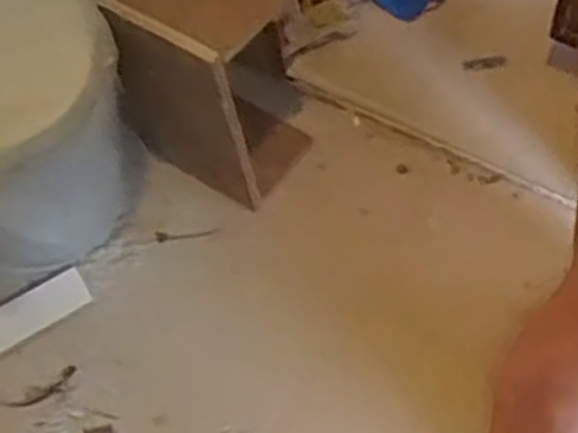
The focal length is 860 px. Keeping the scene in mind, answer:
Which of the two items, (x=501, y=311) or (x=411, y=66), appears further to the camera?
(x=411, y=66)

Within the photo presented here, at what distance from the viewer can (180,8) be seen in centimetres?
116.1

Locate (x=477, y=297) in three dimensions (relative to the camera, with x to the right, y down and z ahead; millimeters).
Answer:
(299, 129, 1344)

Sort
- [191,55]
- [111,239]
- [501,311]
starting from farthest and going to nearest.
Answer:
[111,239] > [501,311] > [191,55]

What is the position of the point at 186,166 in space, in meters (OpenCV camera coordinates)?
(-0.170, -0.086, 1.481)

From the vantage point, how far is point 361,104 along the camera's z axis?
1522 millimetres

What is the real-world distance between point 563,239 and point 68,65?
78.8cm

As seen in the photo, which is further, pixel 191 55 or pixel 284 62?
pixel 284 62

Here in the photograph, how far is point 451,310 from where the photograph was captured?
1.342m

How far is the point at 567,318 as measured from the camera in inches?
13.96

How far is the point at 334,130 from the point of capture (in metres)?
1.505

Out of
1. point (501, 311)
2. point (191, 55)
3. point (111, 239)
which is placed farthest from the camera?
point (111, 239)

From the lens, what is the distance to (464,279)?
1.361 m

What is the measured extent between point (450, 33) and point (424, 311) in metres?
0.542

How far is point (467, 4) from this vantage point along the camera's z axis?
1.590 metres

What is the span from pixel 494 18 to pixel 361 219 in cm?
46.5

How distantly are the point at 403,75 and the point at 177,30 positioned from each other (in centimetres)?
52.3

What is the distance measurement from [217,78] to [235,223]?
39.0 cm

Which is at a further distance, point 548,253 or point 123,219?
point 123,219

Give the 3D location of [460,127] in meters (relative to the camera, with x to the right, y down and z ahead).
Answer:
(0.295, -0.155, 1.462)

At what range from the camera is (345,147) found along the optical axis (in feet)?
4.864

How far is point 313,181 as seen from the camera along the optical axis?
1469 millimetres

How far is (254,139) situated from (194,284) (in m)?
0.294
